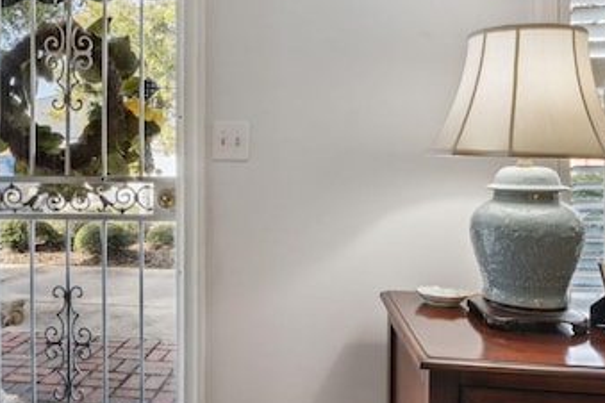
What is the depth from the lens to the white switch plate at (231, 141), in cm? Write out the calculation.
Edges: (231, 120), (231, 161)
True size parallel to the image plane ~ 12.0 cm
Apparent size = 161 - 120 = 41 px
Focal length ~ 560 px
Distance = focal length * true size / apparent size = 560 * 12.0 / 41 = 163.9 cm
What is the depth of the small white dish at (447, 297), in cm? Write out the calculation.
Edges: (416, 289), (469, 297)
True size parallel to the image plane ~ 13.0 cm
Apparent size = sqrt((469 - 416)**2 + (297 - 289)**2) = 54 px
Distance = focal length * true size / apparent size = 560 * 13.0 / 54 = 134.8 cm
